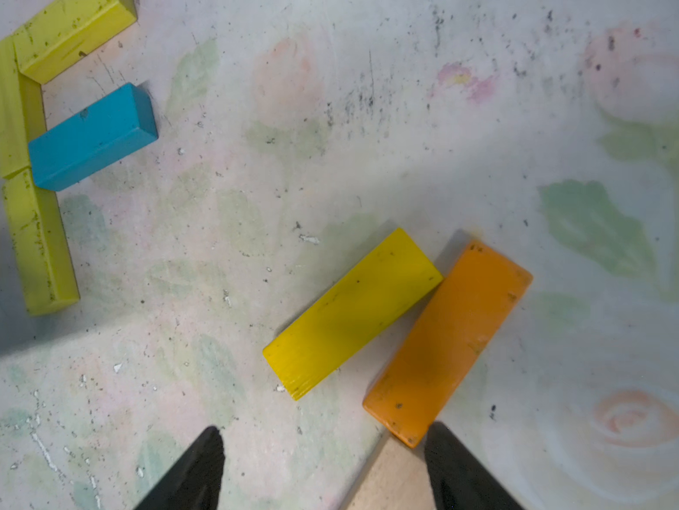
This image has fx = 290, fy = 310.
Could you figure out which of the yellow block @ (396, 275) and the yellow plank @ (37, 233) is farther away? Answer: the yellow plank
